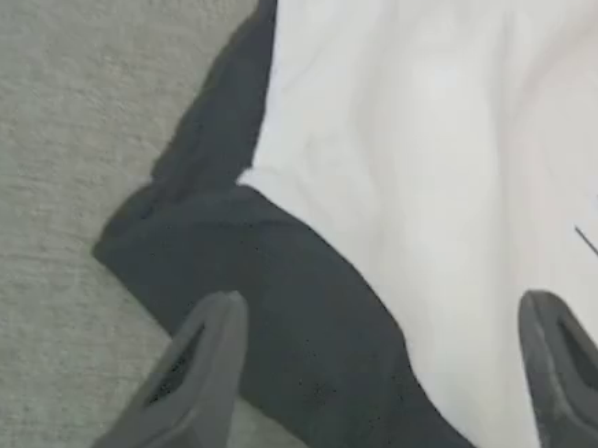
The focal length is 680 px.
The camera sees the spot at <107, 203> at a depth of 198 mm.
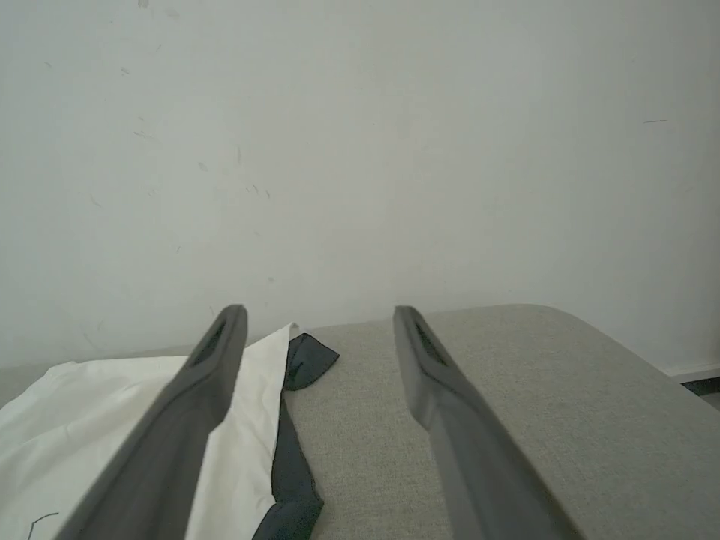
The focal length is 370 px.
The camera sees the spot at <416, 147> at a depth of 567 mm.
